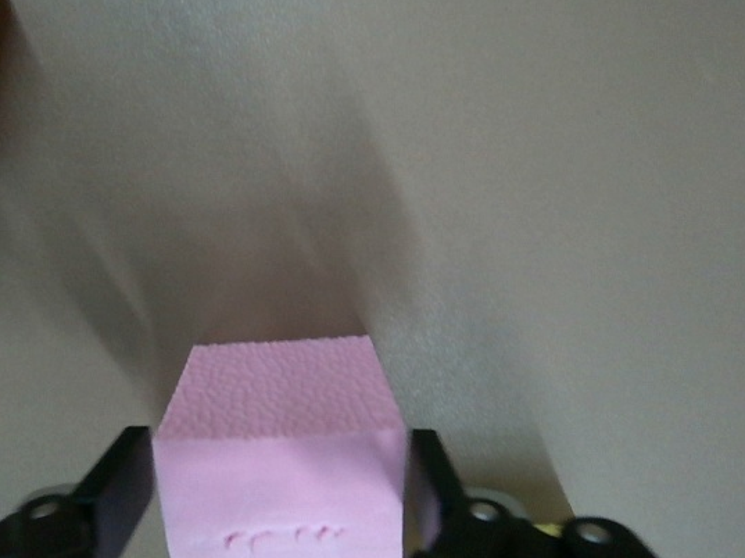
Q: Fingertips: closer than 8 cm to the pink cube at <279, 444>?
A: Yes
